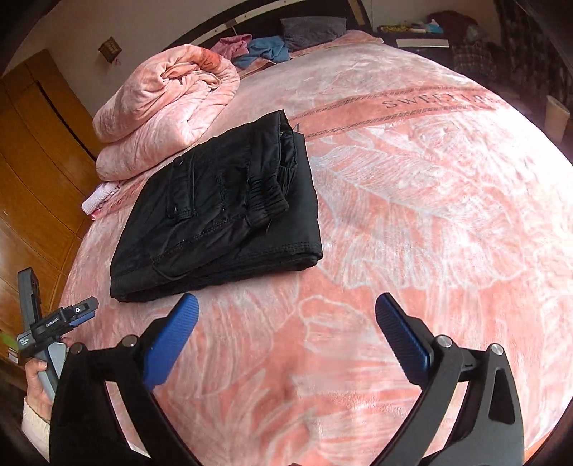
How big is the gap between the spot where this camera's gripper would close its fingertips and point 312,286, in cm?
7.9

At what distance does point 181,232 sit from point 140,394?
0.656 ft

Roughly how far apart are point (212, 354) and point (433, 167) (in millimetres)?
338

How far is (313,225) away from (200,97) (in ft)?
2.52

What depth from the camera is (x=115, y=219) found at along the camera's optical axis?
1.854 feet

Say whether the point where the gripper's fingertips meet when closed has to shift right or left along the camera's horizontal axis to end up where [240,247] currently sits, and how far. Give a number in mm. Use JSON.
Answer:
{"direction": "left", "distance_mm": 45}

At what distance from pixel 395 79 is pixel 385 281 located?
0.53m

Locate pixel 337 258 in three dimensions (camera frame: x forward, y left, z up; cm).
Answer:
(21.0, -4.8, -2.3)

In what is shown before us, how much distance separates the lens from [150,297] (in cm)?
26.7

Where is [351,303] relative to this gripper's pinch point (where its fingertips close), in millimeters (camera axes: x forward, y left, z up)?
(50, -54, -23)

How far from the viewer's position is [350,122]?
1.119 feet

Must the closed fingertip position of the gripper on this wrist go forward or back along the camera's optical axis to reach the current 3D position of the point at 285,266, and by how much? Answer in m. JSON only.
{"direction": "forward", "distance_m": 0.074}

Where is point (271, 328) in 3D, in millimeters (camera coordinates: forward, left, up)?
(194, 16, -89)

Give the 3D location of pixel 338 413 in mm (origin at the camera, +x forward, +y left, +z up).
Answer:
(126, -39, -140)

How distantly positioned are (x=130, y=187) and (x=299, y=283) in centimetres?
78.8

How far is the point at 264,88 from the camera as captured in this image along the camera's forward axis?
68.7 cm

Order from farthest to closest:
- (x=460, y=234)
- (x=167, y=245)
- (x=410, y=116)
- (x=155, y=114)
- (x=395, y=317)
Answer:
1. (x=155, y=114)
2. (x=410, y=116)
3. (x=167, y=245)
4. (x=460, y=234)
5. (x=395, y=317)

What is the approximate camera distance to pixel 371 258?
0.19 m

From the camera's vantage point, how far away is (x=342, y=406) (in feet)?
0.42

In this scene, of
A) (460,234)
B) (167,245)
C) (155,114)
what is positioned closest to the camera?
(460,234)

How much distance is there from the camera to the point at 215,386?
6.90 inches

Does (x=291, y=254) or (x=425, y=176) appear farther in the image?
(x=425, y=176)

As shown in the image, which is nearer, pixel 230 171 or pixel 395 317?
pixel 395 317

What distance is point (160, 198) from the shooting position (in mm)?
275

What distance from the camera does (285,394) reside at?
0.500 feet

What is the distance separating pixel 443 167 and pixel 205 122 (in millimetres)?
702

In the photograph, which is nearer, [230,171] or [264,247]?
[264,247]
